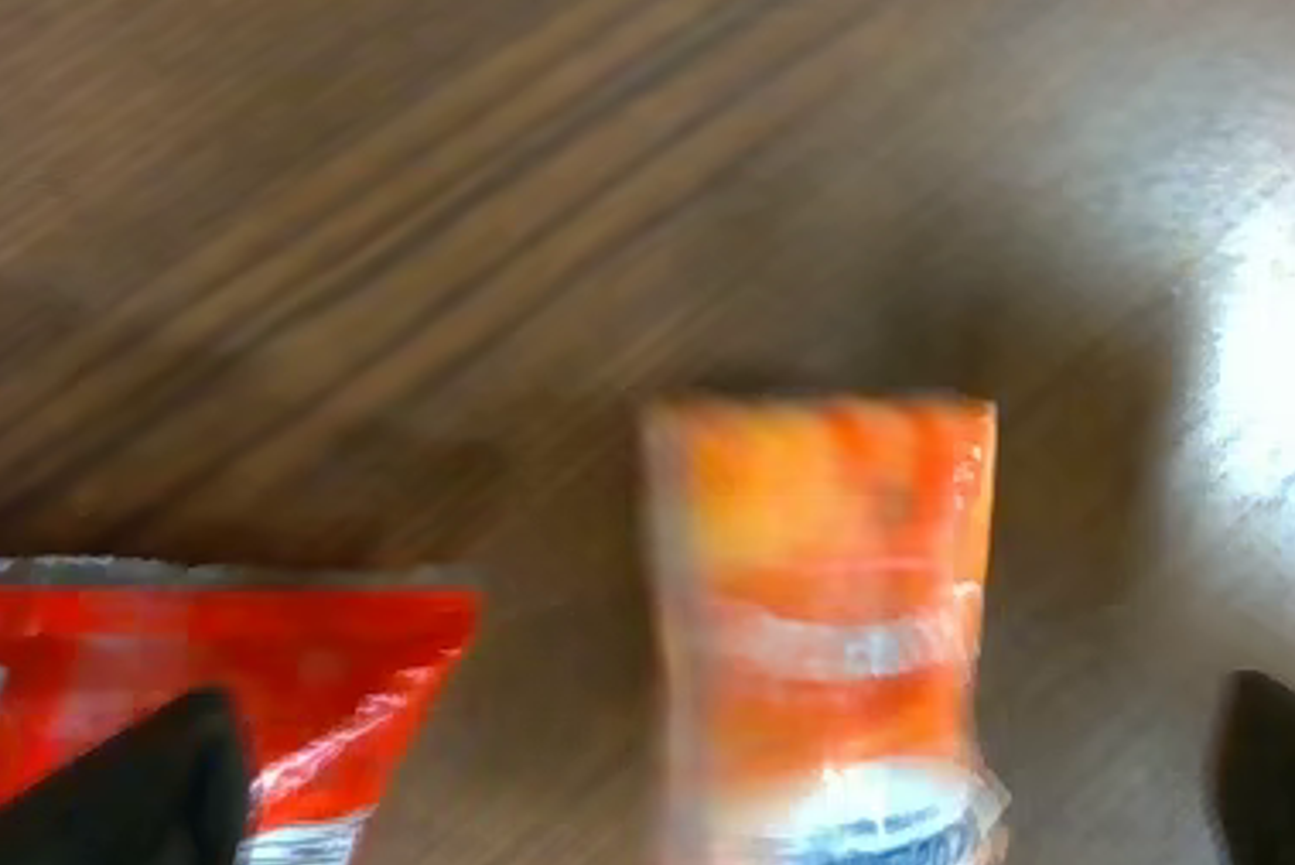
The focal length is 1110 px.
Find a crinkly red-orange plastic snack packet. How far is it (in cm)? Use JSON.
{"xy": [821, 497], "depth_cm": 16.6}
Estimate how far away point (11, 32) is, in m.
0.153
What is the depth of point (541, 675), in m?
0.181
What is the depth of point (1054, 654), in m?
0.210
